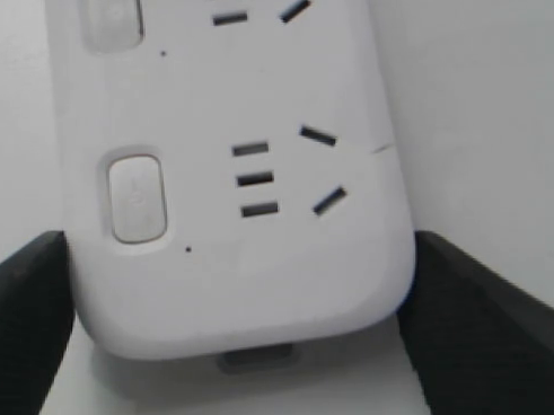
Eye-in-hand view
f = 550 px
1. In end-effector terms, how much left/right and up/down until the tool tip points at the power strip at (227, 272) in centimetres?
Left by 0.3 centimeters, up by 1.2 centimeters.
